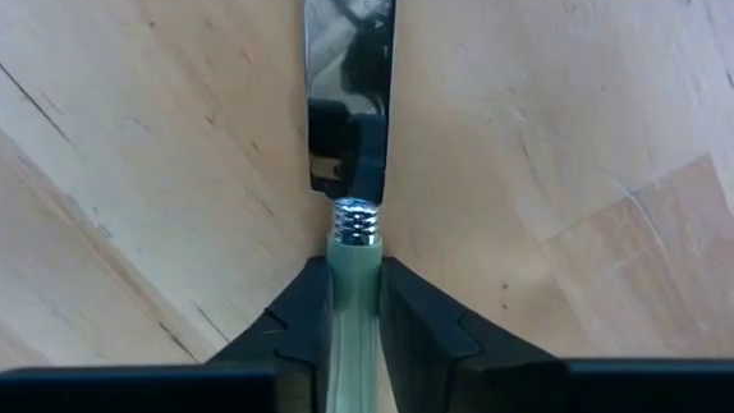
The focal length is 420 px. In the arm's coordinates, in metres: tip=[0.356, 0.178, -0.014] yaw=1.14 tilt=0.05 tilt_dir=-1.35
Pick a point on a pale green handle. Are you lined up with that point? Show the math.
Pale green handle: pixel (354, 261)
Spot straight below the gripper: (362, 280)
Error right in the picture ≈ -0.003 m
Error up in the picture ≈ 0.011 m
Picture right, in the arm's axes = (cos(yaw), sin(yaw)) = (cos(1.14), sin(1.14)) = (0.418, 0.909)
Picture up, in the arm's axes = (-sin(yaw), cos(yaw)) = (-0.909, 0.418)
Move = error right * picture right + error up * picture up = -0.003 * (0.418, 0.909) + 0.011 * (-0.909, 0.418) = (-0.011, 0.002) m
Goal = tip + move = (0.356, 0.178) + (-0.011, 0.002) = (0.345, 0.180) m
Length of the move = sqrt((-0.011)^2 + 0.002^2) = 0.011 m
Lined up (within 0.02 m)? 0.011 < 0.02, so yes
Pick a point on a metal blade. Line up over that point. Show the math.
Metal blade: pixel (348, 7)
Spot straight below the gripper: (362, 280)
Error right in the picture ≈ -0.005 m
Error up in the picture ≈ 0.064 m
Picture right, in the arm's axes = (cos(yaw), sin(yaw)) = (cos(1.14), sin(1.14)) = (0.418, 0.909)
Picture up, in the arm's axes = (-sin(yaw), cos(yaw)) = (-0.909, 0.418)
Move = error right * picture right + error up * picture up = -0.005 * (0.418, 0.909) + 0.064 * (-0.909, 0.418) = (-0.060, 0.022) m
Goal = tip + move = (0.356, 0.178) + (-0.060, 0.022) = (0.296, 0.200) m
Length of the move = sqrt((-0.060)^2 + 0.022^2) = 0.064 m
Lined up already (within 0.02 m)? 0.064 >= 0.02, so no
